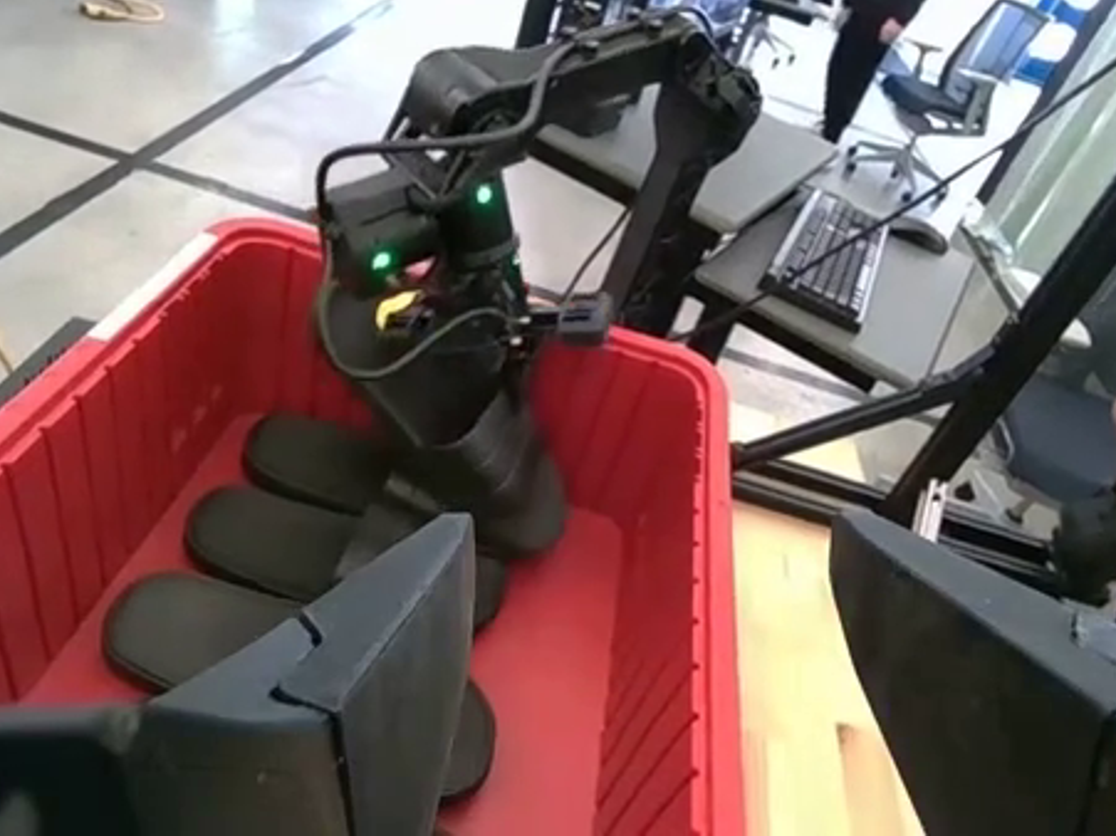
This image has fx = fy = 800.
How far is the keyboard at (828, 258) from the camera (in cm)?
125.8
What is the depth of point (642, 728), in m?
0.516
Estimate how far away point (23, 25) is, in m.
3.296
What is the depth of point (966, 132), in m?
4.508
